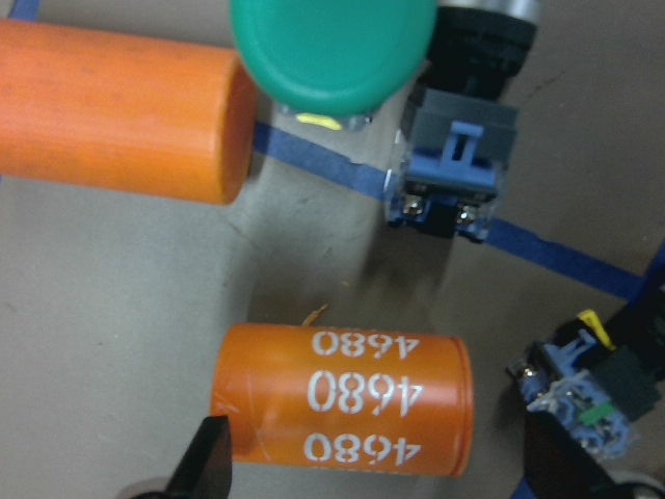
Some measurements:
1. In the gripper frame, where vertically is the marked orange cylinder at <343, 400> compared with the gripper's line of pointing? [millimetres]
16 up
2. How far is the plain orange cylinder at <114, 108> from my fingertips? [millimetres] Leave out the unit.
123
3. How much do the fingers need to go left or right to get in line with the marked orange cylinder at <343, 400>? [millimetres]
10 left
4. How far is the marked orange cylinder at <343, 400> from me, looking through this camera? [millimetres] Leave out the unit.
141
